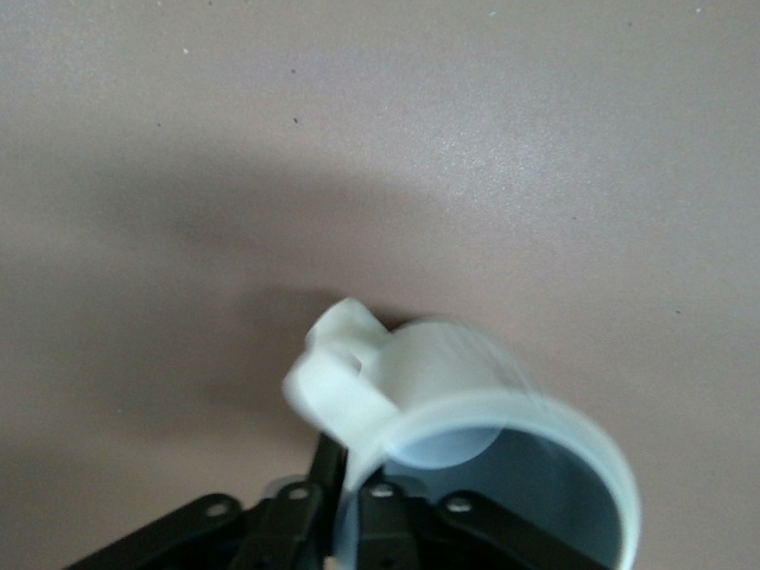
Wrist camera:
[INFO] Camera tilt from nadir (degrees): 13°
